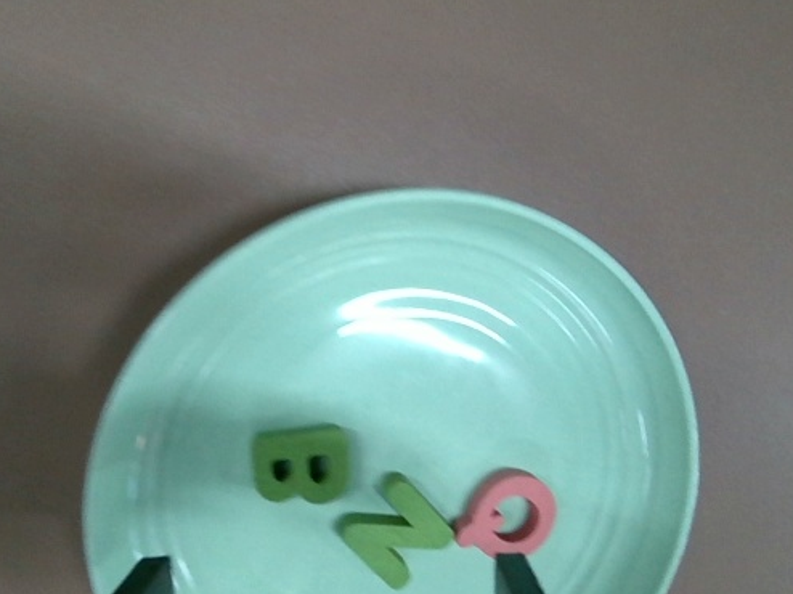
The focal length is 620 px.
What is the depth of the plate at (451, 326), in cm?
19.7
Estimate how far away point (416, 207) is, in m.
0.179
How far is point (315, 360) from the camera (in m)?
0.196
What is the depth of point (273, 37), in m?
0.182
